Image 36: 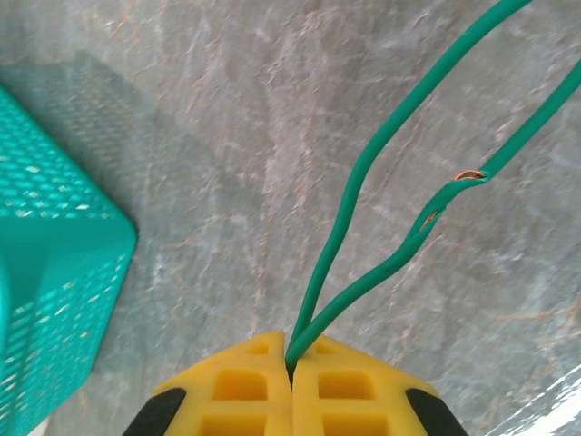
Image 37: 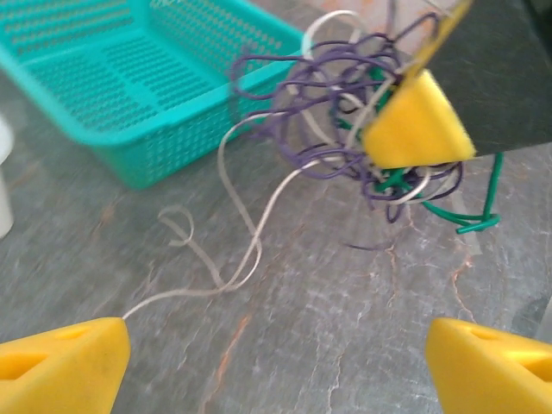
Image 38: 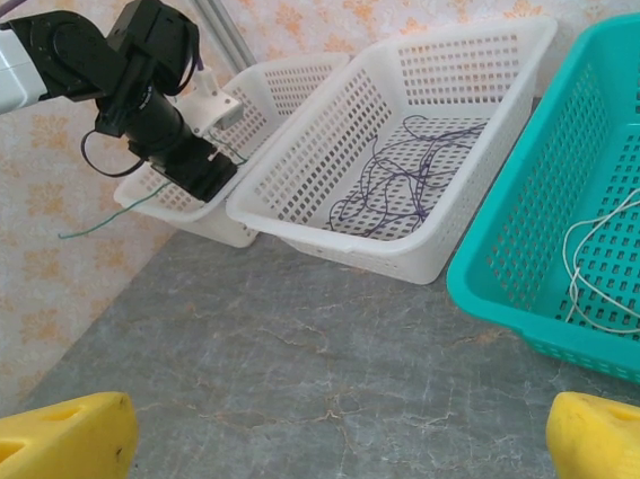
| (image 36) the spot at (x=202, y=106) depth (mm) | 218 |
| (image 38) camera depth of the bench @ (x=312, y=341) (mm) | 448 |
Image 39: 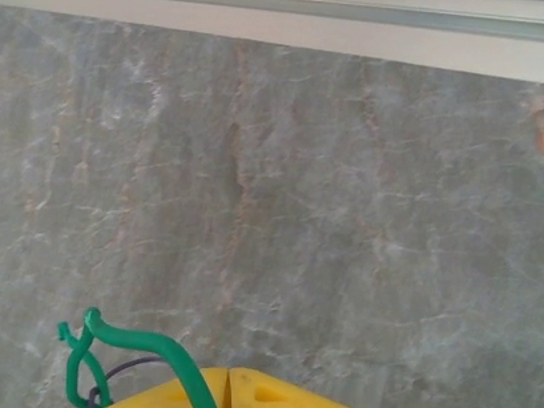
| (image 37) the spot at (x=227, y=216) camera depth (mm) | 339 |
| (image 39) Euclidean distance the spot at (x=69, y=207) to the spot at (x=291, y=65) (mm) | 129 |
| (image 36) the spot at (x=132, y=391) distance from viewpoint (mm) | 306 |
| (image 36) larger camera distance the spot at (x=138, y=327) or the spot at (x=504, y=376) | spot at (x=138, y=327) |
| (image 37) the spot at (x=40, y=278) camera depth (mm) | 279 |
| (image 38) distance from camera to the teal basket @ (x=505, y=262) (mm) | 323 |
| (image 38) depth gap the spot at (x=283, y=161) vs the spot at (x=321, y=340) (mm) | 94 |
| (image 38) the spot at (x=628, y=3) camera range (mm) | 423 |
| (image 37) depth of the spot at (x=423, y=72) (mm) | 111 |
